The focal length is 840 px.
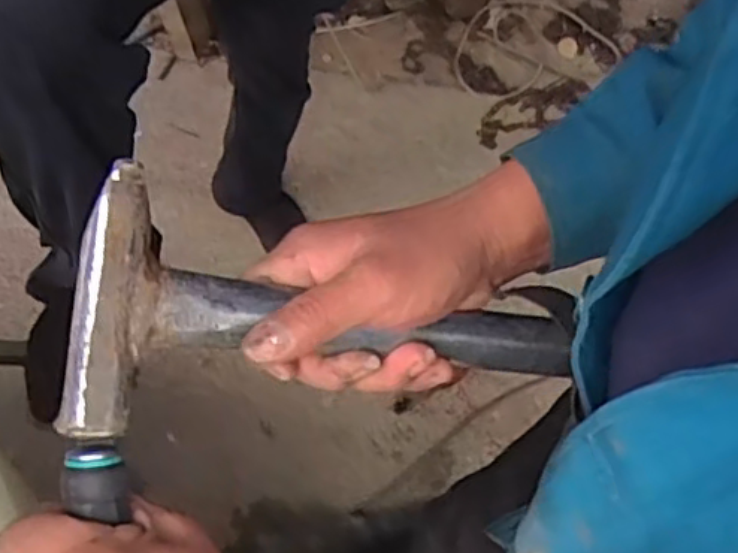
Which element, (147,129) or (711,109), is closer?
(711,109)

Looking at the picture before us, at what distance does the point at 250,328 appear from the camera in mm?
397

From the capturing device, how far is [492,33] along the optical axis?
191.5 centimetres

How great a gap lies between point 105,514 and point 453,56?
5.460ft

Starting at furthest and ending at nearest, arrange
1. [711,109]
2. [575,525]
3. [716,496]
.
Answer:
[575,525] > [716,496] > [711,109]

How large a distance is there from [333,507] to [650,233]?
126.7 centimetres

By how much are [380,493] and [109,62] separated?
0.96m

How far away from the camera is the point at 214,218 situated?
5.513 ft

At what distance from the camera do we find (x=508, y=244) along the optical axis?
430 millimetres

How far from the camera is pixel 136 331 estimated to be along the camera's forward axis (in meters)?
0.38

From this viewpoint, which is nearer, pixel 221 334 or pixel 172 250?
pixel 221 334

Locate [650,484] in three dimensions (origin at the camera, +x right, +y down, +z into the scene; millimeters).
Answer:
(94, 70, 282)

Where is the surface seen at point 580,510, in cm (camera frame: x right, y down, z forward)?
(7.8, 8.7, 31.3)

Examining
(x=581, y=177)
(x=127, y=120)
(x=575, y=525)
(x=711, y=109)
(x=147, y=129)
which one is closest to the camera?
(x=711, y=109)

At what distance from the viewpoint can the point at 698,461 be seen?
26.5 cm

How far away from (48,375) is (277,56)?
1.655 feet

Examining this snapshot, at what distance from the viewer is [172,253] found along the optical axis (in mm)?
1607

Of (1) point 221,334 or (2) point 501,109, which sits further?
(2) point 501,109

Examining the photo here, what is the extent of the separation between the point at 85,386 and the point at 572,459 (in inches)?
8.18

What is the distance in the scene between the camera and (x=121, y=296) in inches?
14.70

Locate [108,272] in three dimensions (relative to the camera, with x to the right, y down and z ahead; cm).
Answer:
(-11.4, -0.2, 37.0)

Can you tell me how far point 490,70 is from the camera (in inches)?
72.51

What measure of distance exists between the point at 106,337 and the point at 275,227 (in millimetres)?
1288
